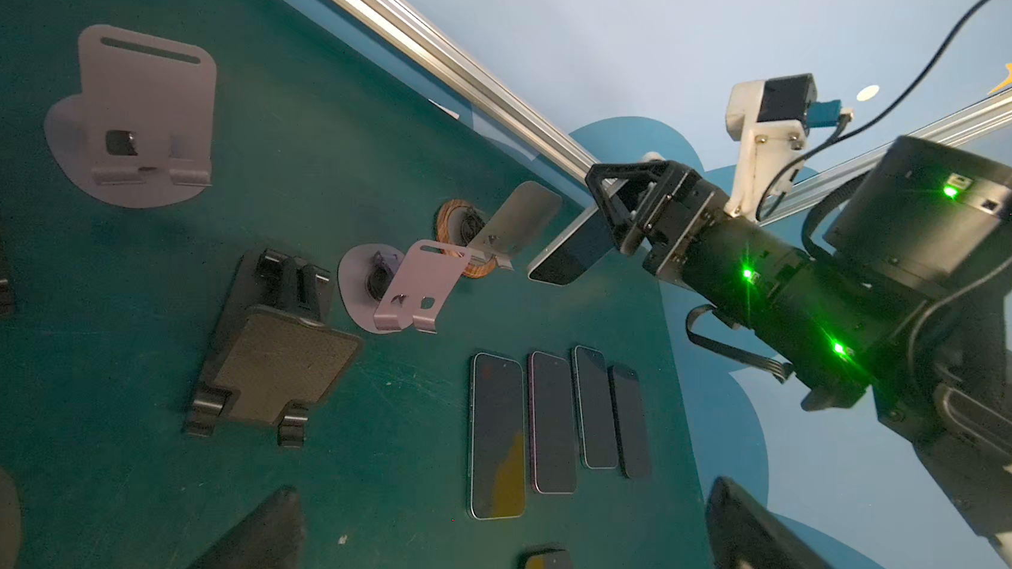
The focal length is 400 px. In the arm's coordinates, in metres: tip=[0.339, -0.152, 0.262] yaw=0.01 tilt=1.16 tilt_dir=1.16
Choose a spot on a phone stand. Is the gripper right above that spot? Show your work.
Phone stand: at (279, 358)
Going straight down, the gripper lands at: (222, 517)
Offset right in the image ≈ -0.010 m, after correcting for the viewing angle (in raw pixels, the point is right of the landing spot)
Offset up in the image ≈ 0.074 m
Image right, in the arm's axes = (cos(yaw), sin(yaw)) = (cos(0.01), sin(0.01)) = (1.000, 0.010)
Image up, in the arm's axes = (-sin(yaw), cos(yaw)) = (-0.010, 1.000)
Move = offset right × image right + offset up × image up = -0.010 × (1.000, 0.010) + 0.074 × (-0.010, 1.000) = (-0.011, 0.074) m
Goal = tip + move = (0.339, -0.152) + (-0.011, 0.074) = (0.328, -0.078) m
Distance to move = √((-0.011)² + 0.074²) = 0.075 m
Lined up (within 0.02 m)? 0.075 ≥ 0.02, so no
